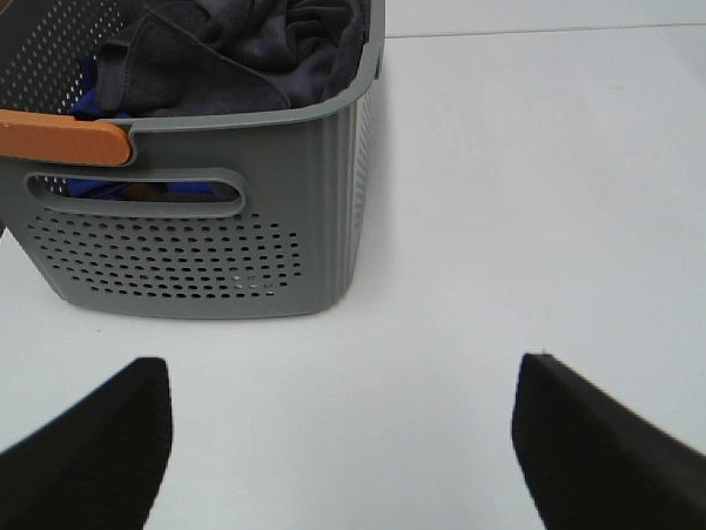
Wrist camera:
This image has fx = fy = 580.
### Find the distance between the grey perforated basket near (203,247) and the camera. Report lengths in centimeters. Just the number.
35.8

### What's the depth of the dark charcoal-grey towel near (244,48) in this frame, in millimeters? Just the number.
496

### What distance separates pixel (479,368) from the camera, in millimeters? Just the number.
410

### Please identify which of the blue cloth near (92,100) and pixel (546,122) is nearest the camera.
blue cloth near (92,100)

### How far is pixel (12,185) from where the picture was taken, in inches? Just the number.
12.8

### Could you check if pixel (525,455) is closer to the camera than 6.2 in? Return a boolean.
true

